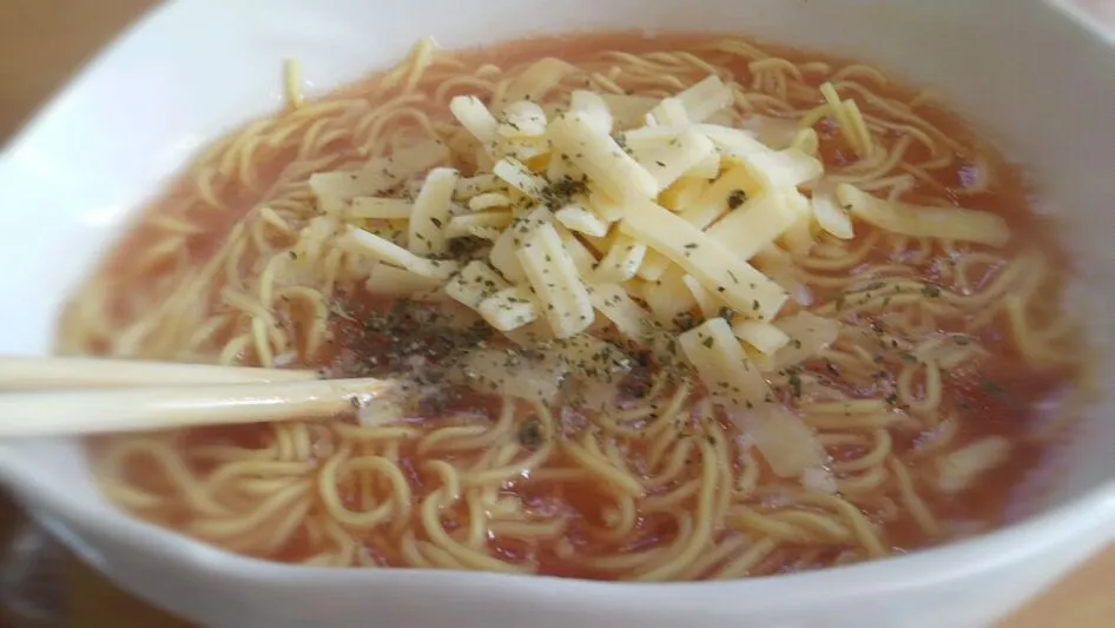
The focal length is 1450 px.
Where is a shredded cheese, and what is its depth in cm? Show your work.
Pixel: (705, 260)
Endpoints: (629, 211), (778, 309)
Apparent size = √((778 - 629)² + (309 - 211)²) = 178 px
Real size ≈ 2.8 cm
Depth = focal length · real size / apparent size = 1450 · 2.8 / 178 = 22.8 cm
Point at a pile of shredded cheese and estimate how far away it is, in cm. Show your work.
Pixel: (631, 233)
Endpoints: (310, 182), (998, 243)
Apparent size = √((998 - 310)² + (243 - 182)²) = 691 px
Real size ≈ 11.2 cm
Depth = focal length · real size / apparent size = 1450 · 11.2 / 691 = 23.5 cm
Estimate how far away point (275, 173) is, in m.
0.270
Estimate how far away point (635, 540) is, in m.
0.214
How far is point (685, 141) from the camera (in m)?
0.235
